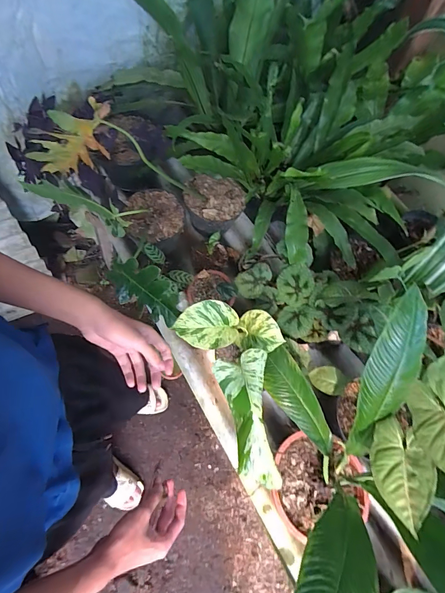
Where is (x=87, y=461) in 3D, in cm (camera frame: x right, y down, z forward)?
(-19.9, 23.8, 50.1)

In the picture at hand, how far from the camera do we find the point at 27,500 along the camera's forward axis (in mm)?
333

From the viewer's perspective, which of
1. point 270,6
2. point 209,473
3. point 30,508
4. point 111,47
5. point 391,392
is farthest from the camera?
point 209,473

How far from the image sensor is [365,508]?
64.9 centimetres

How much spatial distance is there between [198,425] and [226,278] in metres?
0.783

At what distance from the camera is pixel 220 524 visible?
1.269 m

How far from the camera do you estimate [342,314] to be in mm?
706

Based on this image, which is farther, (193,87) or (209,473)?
(209,473)

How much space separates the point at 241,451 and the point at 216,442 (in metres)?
0.838

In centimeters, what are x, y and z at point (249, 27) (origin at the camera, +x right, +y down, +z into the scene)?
(6.3, -63.4, 71.1)

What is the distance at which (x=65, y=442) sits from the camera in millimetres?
427

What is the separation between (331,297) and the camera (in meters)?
0.699

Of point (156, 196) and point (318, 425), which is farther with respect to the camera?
point (156, 196)

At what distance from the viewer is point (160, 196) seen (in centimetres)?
84.3

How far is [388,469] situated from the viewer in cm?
48.0

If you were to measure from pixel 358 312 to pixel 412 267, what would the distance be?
5.52 inches

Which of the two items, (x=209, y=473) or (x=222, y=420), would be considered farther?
(x=209, y=473)

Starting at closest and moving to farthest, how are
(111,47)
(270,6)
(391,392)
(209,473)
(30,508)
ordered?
(30,508), (391,392), (270,6), (111,47), (209,473)

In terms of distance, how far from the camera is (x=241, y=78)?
0.758 meters

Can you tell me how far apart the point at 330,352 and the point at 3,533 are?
2.487 feet

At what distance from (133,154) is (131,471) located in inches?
43.65

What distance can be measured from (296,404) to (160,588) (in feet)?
3.444

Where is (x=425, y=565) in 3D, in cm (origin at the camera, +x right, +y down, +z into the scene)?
(22.8, 30.0, 41.8)
